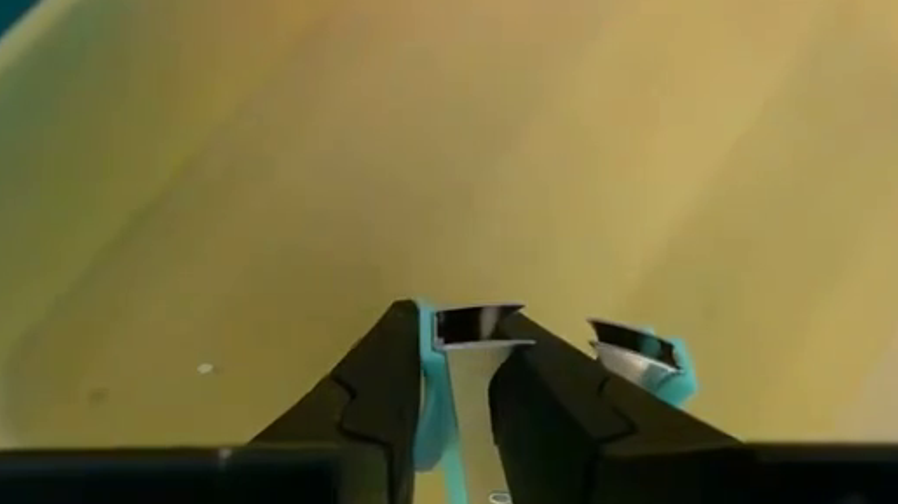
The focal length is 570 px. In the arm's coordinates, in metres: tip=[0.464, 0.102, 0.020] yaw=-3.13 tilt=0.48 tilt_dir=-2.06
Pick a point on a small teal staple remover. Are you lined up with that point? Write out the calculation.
Small teal staple remover: at (429, 377)
Where the gripper would land: (445, 320)
Gap right in the image ≈ -0.009 m
Gap up in the image ≈ -0.007 m
Image right, in the arm's axes = (cos(yaw), sin(yaw)) = (cos(-3.13), sin(-3.13)) = (-1.000, -0.012)
Image up, in the arm's axes = (-sin(yaw), cos(yaw)) = (0.012, -1.000)
Move = gap right * image right + gap up * image up = -0.009 * (-1.000, -0.012) + (-0.007) * (0.012, -1.000) = (0.009, 0.007) m
Goal = tip + move = (0.464, 0.102) + (0.009, 0.007) = (0.473, 0.109) m
Length of the move = sqrt(0.009^2 + 0.007^2) = 0.011 m
Lined up (within 0.02 m)? 0.011 < 0.02, so yes
